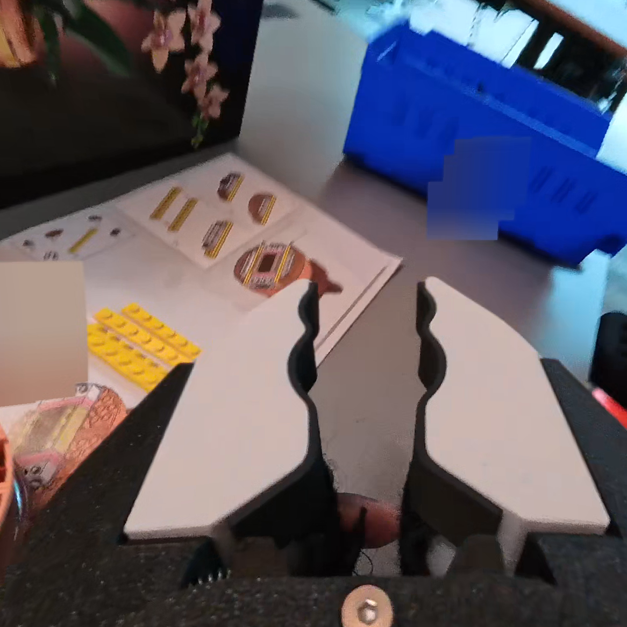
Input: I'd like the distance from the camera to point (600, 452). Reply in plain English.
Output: The camera is separated from point (600, 452) by 6.7 centimeters.
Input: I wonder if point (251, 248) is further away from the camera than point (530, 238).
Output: no
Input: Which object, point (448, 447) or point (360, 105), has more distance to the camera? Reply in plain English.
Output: Depth comparison of point (448, 447) and point (360, 105): the farther is point (360, 105).
